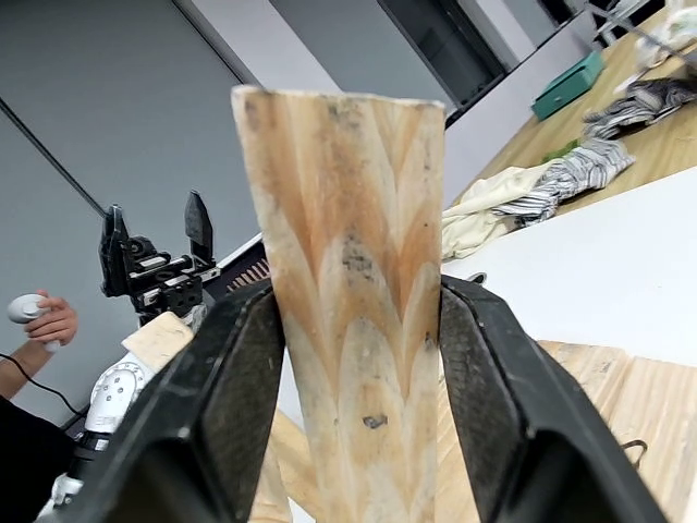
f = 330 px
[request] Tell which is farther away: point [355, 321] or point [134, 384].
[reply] It's point [134, 384].
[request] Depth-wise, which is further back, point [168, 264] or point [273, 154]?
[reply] I'd go with point [168, 264].
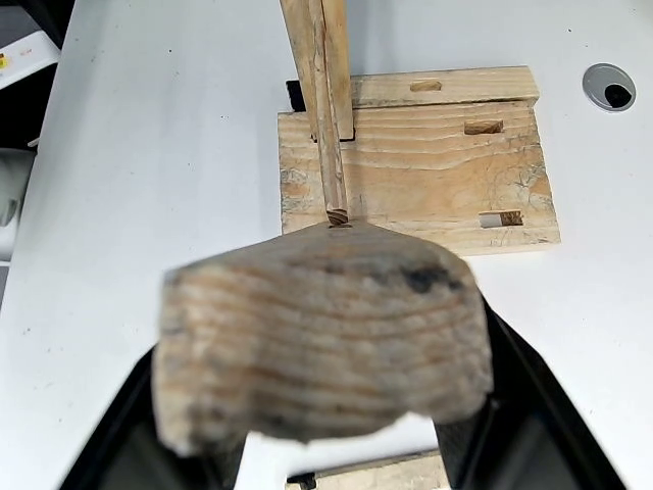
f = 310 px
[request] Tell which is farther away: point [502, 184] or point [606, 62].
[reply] It's point [606, 62].
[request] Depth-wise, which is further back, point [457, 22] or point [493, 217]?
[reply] I'd go with point [457, 22].
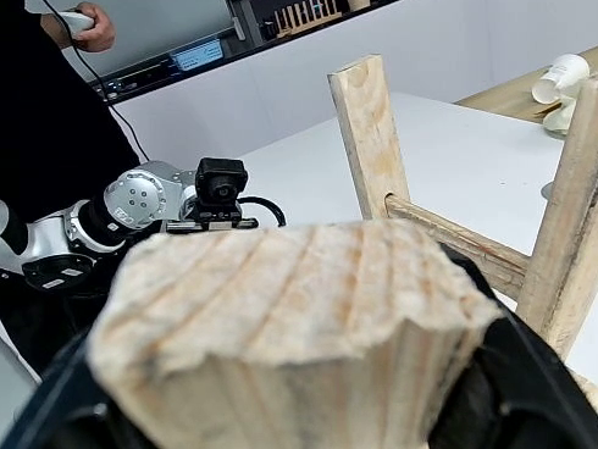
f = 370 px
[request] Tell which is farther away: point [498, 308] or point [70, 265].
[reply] It's point [70, 265].
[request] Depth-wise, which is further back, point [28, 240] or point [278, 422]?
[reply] I'd go with point [28, 240].
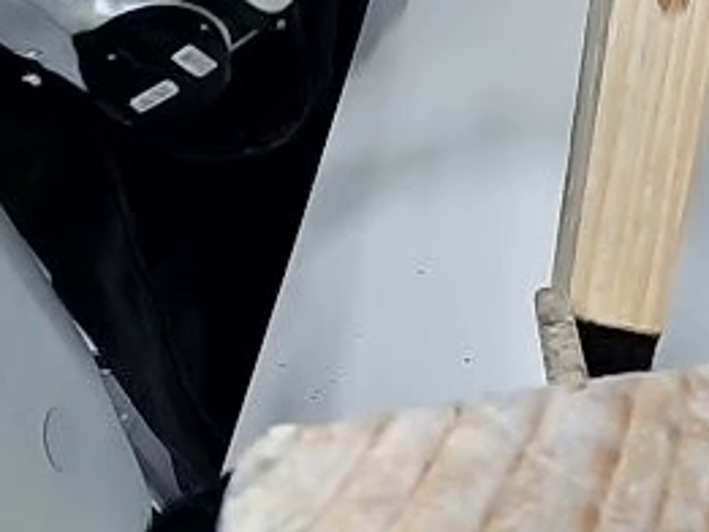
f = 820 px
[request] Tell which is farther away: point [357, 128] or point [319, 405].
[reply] It's point [357, 128].
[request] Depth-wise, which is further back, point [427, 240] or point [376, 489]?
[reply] I'd go with point [427, 240].
